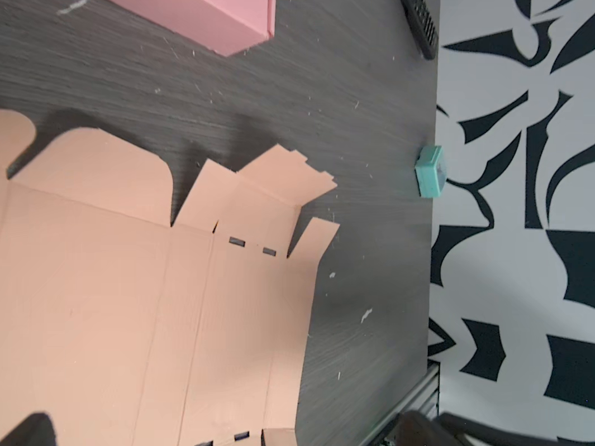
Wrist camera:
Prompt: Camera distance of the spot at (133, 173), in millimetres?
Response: About 203 mm.

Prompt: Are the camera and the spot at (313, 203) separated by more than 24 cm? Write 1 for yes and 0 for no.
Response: 1

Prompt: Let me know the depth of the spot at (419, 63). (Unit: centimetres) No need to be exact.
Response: 65 cm from the camera.

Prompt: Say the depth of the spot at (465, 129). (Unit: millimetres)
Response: Somewhere near 785 mm.

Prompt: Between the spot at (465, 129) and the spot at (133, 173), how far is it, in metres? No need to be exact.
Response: That's roughly 0.72 m.

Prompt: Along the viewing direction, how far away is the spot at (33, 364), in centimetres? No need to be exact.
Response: The spot at (33, 364) sits about 17 cm away.

